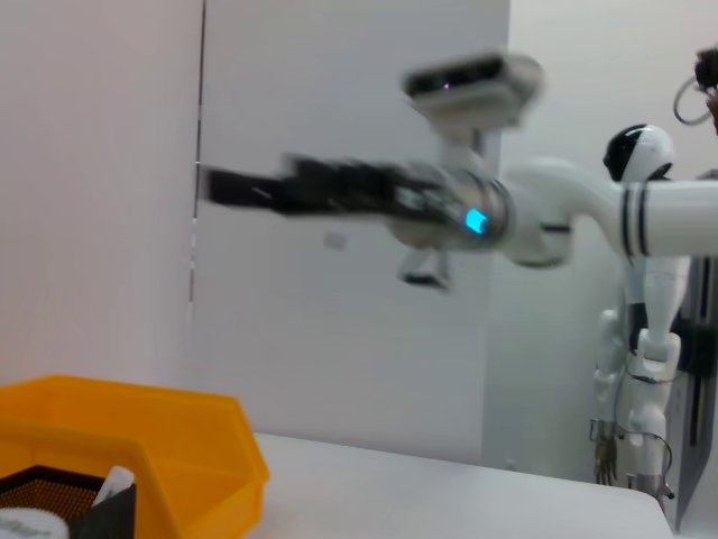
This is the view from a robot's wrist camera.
[request] how much further back is point [708, 364] compared to point [303, 133]
[metres]
[reply] 1.046 m
[request] Could you estimate how far point [148, 198] is from the camera? [metres]
[reply] 0.825 m
[request] Depth reading at point [296, 258]? [metres]
[reply] 0.901 m
[request] What's the camera's distance to point [145, 261]? [metres]
[reply] 0.831 m
[request] depth of point [605, 263]
[metres]
[reply] 2.460 m
